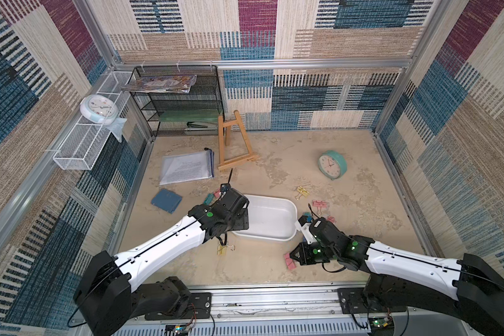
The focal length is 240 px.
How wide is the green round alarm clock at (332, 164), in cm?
11.9
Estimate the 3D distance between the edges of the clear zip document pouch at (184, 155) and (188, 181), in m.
0.141
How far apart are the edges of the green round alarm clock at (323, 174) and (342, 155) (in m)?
0.129
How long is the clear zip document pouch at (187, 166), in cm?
24.7
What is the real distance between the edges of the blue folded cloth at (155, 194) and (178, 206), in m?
0.111
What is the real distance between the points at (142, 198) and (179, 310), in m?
0.504
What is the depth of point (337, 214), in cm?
95.6
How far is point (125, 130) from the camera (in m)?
1.045
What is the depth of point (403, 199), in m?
1.008
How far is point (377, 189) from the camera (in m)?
1.004
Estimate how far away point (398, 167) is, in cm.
110.6
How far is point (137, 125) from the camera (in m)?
1.149
